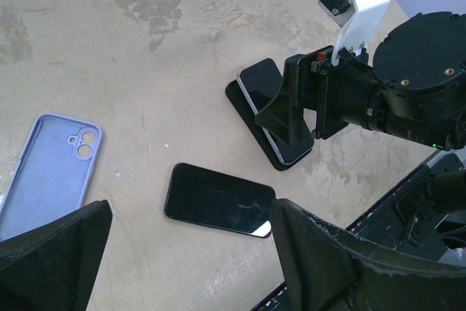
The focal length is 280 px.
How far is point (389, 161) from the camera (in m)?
0.473
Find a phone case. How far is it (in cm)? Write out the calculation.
Position in the image: (54, 168)
Edge pixels: (14, 171), (83, 198)
Apparent span = √((83 - 14)² + (198 - 171)²) = 74 px
Physical span ≈ 7.7 cm
Depth = focal length · physical span / apparent span = 280 · 7.7 / 74 = 29.1 cm
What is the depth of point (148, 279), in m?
0.314
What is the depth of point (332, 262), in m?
0.082
